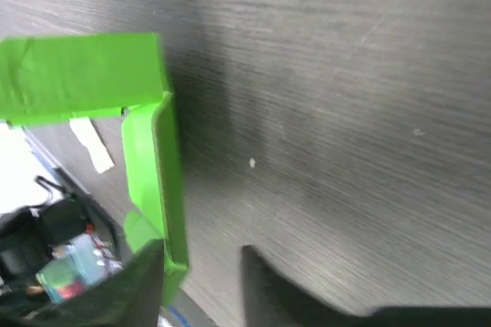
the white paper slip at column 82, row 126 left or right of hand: Left.
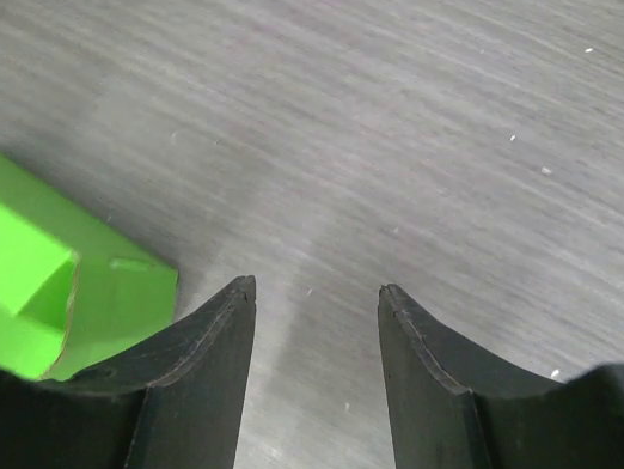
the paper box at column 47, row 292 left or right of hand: Left.
